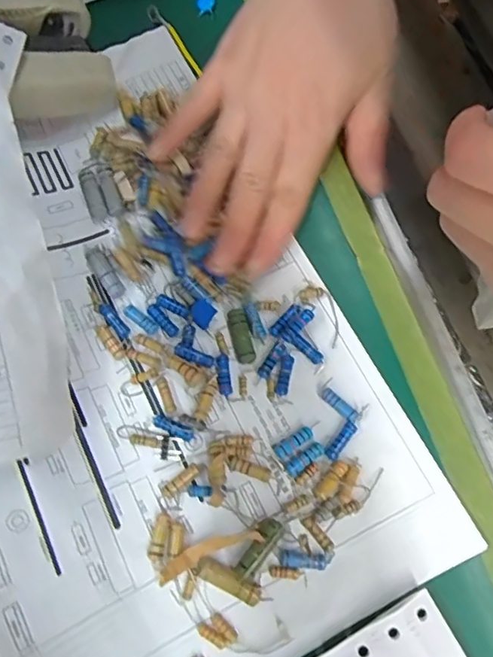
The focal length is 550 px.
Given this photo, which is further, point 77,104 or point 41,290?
point 77,104

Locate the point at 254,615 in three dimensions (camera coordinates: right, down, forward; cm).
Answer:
(0.3, 10.7, 20.2)

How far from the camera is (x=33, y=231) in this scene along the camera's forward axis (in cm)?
21.8

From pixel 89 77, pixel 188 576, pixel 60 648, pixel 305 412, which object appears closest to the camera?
pixel 60 648

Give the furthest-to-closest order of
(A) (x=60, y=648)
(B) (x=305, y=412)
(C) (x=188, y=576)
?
(B) (x=305, y=412) → (C) (x=188, y=576) → (A) (x=60, y=648)

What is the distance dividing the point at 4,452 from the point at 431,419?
165mm

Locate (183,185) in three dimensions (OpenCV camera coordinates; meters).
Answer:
(-0.030, -0.068, 0.264)

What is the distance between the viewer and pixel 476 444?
0.227 metres

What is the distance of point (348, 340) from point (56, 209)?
5.79 inches

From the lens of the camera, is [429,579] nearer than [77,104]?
Yes

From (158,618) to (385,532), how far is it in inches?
3.61

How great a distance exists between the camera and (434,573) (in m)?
0.206

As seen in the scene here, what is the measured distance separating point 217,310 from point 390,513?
0.110 m

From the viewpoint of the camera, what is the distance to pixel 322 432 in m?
0.225

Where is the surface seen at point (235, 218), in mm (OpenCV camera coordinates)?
(-5, -49, 244)

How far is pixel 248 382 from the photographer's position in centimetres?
23.3

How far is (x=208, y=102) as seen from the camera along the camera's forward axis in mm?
257

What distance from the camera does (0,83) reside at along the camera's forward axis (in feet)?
0.750

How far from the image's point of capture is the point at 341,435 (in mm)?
223

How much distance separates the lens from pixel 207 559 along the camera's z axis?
20.5 centimetres

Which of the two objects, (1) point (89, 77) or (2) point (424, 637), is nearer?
(2) point (424, 637)

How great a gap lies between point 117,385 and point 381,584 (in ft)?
0.429

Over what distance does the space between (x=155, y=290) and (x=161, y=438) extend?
0.216 ft
